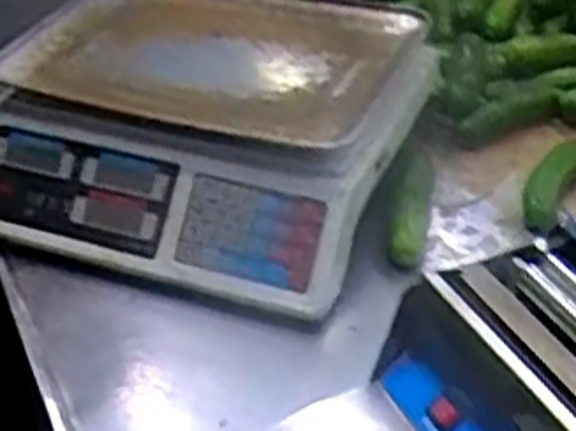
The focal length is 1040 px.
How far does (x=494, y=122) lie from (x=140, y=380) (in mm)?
498

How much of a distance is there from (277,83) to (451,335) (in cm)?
42.3

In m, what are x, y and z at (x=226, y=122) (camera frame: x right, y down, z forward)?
(-0.050, -0.076, 0.846)

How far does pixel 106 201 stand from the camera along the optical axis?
870mm

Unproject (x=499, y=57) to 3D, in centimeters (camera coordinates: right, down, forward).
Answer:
(22.1, -16.6, 108.1)

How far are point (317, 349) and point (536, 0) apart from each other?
562 mm

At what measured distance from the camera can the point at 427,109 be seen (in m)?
1.001

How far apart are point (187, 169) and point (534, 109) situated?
1.431 feet

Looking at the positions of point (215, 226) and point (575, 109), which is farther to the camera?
point (575, 109)

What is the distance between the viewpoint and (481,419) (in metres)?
0.518

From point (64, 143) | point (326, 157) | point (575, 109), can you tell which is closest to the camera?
point (326, 157)

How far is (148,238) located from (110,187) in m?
0.053

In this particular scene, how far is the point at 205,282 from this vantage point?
81.6 cm

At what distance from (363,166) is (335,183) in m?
0.048

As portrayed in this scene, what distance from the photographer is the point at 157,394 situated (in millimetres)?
751

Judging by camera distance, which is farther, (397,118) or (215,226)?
(397,118)

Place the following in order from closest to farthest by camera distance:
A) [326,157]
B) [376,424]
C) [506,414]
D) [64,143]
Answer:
[506,414], [376,424], [326,157], [64,143]

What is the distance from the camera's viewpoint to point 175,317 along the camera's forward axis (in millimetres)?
793

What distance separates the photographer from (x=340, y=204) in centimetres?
80.0

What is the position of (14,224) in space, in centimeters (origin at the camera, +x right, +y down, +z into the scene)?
(-23.1, 0.7, 88.0)

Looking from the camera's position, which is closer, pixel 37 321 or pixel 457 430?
pixel 457 430

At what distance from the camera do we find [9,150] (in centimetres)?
91.7

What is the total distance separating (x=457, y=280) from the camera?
0.553m
